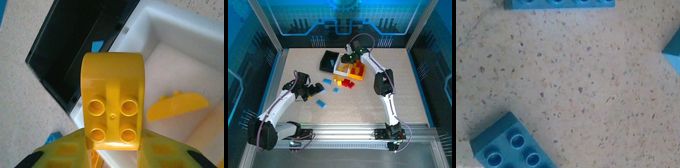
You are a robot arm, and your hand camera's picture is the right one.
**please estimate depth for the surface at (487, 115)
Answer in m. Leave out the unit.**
0.186

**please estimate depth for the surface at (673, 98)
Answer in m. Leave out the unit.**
0.246

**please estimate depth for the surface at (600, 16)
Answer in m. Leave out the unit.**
0.203

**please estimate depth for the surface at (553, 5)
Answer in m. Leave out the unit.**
0.168

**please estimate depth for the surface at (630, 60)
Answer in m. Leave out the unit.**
0.220

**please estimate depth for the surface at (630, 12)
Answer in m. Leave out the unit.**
0.211

